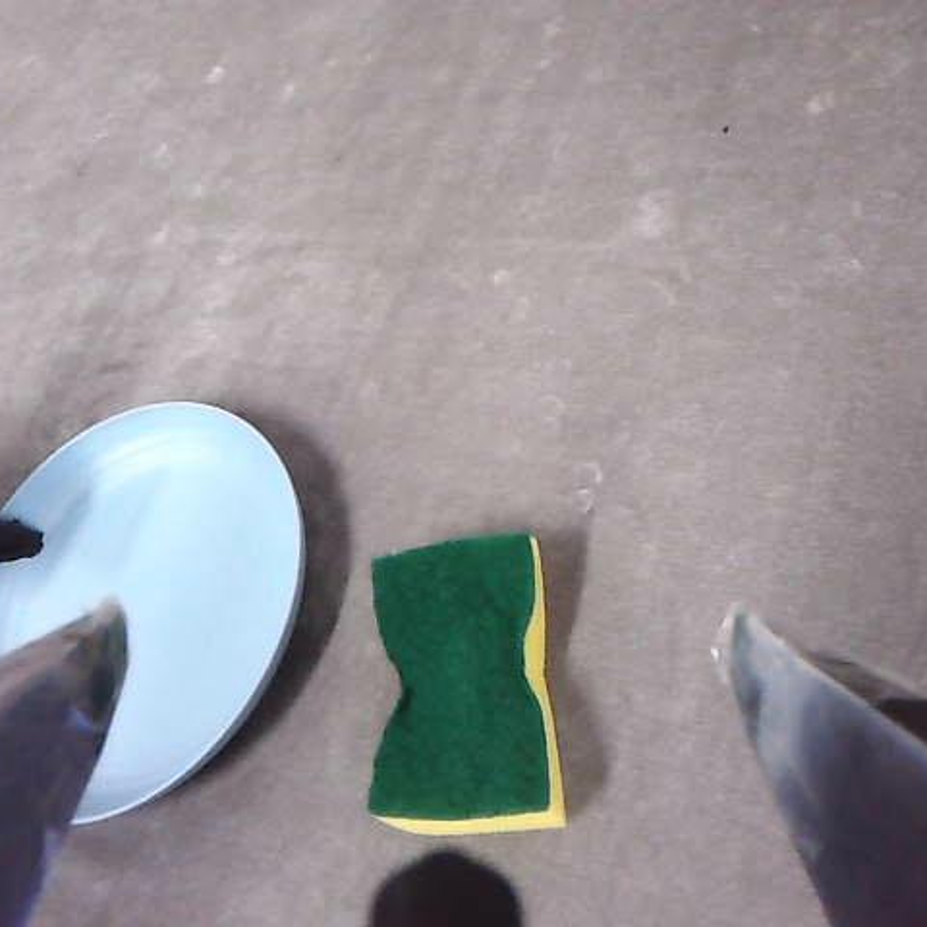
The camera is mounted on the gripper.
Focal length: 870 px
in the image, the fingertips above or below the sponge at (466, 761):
above
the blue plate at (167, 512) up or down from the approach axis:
down
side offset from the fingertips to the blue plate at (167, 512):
5 inches to the left
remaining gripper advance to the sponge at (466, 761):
5 inches
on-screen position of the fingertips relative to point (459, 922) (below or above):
above
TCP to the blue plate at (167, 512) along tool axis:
11 inches
